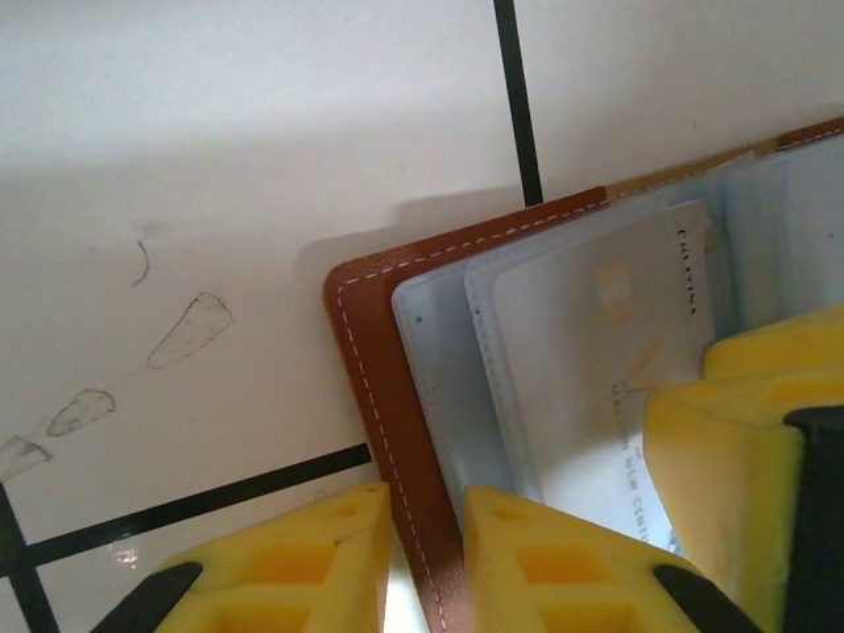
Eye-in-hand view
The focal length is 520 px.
I need the distance from the fingertips to the white credit card @ x=599, y=319. (in inches) Leave out the unit.
1.8
If I want the fingers aimed exactly at the leather @ x=359, y=286, how do I shift them without going forward? (in inches) Leave out the unit. Count right and down as positive.
-0.5, -1.5
How far forward along the gripper's pointing direction does the leather @ x=359, y=286 sit relative to the gripper's fingertips? (in inches) Leave out the unit.
0.5
